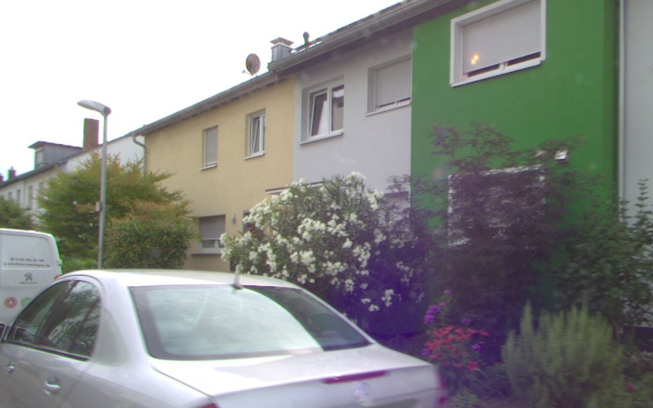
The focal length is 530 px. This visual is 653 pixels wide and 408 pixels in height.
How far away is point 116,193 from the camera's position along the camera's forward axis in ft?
50.7

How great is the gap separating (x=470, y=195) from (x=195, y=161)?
12961 millimetres

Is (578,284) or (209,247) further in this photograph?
(209,247)

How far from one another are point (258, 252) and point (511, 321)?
3.57 meters

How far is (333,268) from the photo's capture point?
649cm

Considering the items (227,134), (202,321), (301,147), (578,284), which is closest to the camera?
(202,321)

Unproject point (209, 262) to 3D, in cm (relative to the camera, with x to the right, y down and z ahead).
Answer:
(-354, 174, 1665)

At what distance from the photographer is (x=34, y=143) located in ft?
127

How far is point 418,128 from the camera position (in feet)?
31.7

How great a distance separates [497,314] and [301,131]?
839 cm

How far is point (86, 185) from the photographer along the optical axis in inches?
572

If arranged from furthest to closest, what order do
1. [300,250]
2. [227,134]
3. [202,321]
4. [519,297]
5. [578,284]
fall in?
[227,134] > [300,250] > [519,297] > [578,284] > [202,321]

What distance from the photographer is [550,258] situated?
619cm

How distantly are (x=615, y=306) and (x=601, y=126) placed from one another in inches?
114

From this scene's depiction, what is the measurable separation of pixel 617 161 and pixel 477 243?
269 cm

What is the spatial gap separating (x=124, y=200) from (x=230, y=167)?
302 cm

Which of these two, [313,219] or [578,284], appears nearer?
[578,284]

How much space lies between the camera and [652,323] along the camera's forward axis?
256 inches

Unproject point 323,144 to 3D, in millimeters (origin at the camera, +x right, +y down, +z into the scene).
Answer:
(-44, -1339, 12675)

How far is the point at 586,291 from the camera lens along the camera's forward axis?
5.61m

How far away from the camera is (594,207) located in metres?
6.95

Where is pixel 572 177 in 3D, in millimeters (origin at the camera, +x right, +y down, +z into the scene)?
(2912, -314, 5971)

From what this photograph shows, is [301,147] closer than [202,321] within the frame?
No
